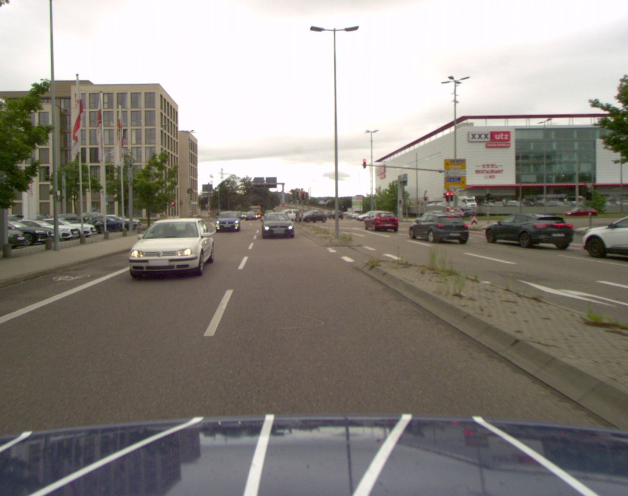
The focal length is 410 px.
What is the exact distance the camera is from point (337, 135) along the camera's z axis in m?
19.2

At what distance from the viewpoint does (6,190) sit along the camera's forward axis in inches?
496

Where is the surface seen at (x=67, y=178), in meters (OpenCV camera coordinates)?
(-28.97, -8.06, 43.86)

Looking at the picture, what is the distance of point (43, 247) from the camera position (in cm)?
1861

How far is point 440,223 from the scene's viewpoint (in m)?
19.9

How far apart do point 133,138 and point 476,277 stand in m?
77.7

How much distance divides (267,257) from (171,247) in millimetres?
5286

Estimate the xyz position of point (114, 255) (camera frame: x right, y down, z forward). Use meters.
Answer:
(-8.03, 0.27, 15.39)

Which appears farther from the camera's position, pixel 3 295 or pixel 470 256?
pixel 470 256

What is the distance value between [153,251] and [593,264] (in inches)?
530

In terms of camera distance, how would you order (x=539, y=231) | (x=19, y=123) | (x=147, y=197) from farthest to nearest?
1. (x=147, y=197)
2. (x=539, y=231)
3. (x=19, y=123)

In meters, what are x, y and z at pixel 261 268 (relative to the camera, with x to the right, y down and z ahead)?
(-1.61, 0.58, 11.84)

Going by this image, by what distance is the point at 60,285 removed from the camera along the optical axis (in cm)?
953

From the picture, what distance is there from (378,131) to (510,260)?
178 ft

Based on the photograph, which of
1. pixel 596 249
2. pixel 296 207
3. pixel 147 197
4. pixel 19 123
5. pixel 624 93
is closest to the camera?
pixel 19 123

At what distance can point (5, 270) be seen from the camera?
11.0m

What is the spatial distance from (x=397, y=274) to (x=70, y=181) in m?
47.2

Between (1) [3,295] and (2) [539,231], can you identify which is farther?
(2) [539,231]

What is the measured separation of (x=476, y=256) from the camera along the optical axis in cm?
1552

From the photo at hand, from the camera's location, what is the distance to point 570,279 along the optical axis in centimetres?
1069

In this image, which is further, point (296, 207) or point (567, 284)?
point (296, 207)

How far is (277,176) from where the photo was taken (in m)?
64.1

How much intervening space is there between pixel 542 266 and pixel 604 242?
135 inches
